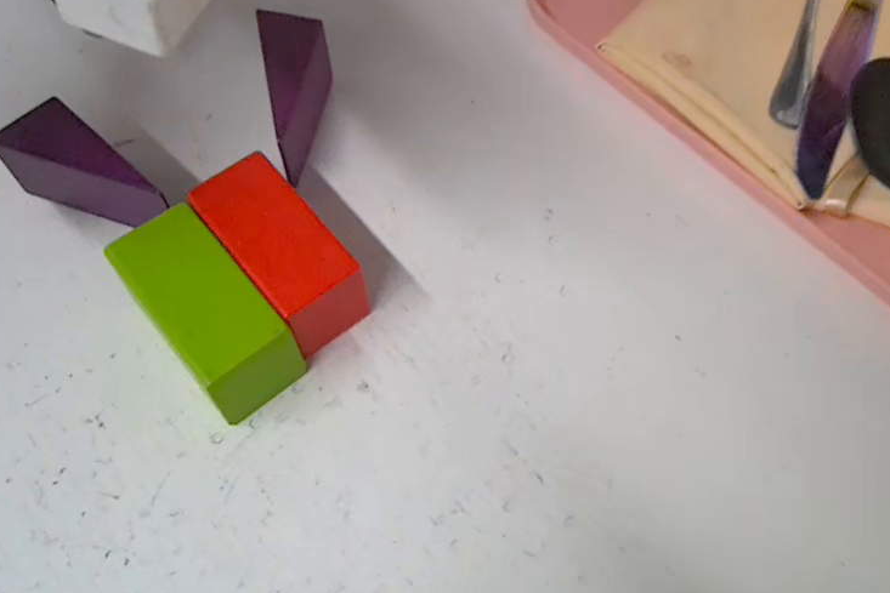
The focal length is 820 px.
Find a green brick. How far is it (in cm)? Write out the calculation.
Position in the image: (232, 341)
Edges: (144, 224), (273, 394)
Size in the image = sqrt((273 - 144)^2 + (394 - 224)^2) = 213 px
Physical size ≈ 6.6 cm
Depth = focal length * physical size / size in the image = 820 * 6.6 / 213 = 25.4 cm
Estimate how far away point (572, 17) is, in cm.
36.7
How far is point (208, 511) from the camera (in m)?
0.255
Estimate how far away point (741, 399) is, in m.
0.291
